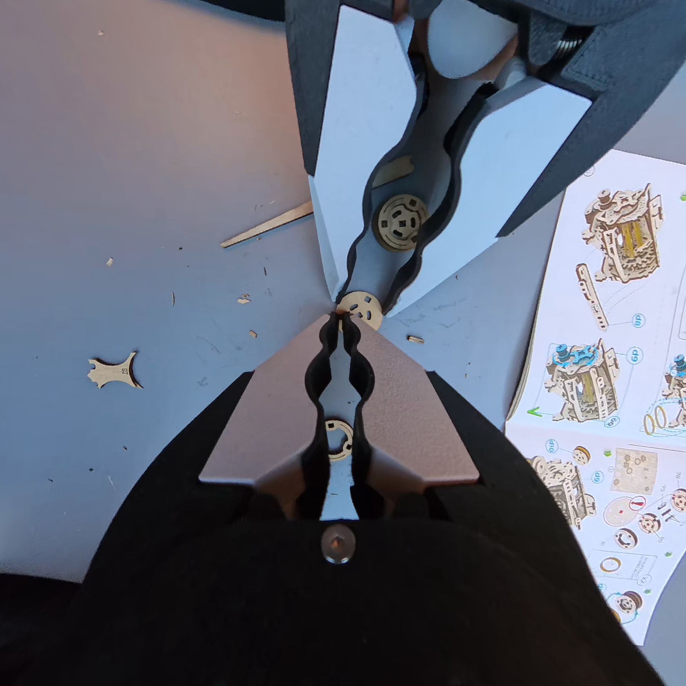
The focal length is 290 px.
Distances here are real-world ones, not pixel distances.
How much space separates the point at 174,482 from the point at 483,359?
6.20 inches

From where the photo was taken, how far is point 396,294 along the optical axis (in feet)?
0.435

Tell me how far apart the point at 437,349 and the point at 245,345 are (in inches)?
4.20

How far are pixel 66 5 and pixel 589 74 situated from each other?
0.683 ft

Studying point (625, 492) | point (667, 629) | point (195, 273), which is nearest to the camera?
point (195, 273)

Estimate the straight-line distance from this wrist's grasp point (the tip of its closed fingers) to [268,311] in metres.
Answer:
0.039

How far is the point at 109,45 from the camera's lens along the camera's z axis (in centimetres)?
13.1

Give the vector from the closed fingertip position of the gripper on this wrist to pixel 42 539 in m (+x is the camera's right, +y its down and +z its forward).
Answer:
(-0.175, 0.129, 0.016)

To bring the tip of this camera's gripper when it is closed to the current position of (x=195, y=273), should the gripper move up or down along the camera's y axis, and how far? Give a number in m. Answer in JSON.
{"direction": "up", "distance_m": 0.023}

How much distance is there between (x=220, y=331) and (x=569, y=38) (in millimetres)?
162

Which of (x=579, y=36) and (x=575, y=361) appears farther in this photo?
(x=575, y=361)

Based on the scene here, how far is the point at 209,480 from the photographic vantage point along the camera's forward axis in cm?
6.4

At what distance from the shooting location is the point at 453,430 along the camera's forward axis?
76 mm

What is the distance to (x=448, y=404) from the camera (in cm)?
8.3

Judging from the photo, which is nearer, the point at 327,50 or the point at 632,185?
the point at 327,50

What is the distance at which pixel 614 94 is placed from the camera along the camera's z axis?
2.84 inches

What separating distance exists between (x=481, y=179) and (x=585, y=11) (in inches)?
1.42

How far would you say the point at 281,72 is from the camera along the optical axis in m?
0.136

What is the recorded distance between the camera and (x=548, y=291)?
0.159 meters

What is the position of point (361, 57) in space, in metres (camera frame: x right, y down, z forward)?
(0.005, -0.074, 0.075)

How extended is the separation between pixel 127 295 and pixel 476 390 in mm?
198

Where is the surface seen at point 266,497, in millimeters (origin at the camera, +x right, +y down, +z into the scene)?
(-16, 32, 60)

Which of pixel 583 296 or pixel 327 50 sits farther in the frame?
pixel 583 296

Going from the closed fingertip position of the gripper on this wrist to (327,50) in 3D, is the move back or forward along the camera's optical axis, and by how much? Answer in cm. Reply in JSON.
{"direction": "back", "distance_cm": 7.8}

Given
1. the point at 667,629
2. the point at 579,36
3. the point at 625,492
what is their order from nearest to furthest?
the point at 579,36
the point at 625,492
the point at 667,629

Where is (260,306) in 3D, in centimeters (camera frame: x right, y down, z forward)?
(-4.4, -1.9, 15.4)

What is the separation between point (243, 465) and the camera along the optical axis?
6.7 centimetres
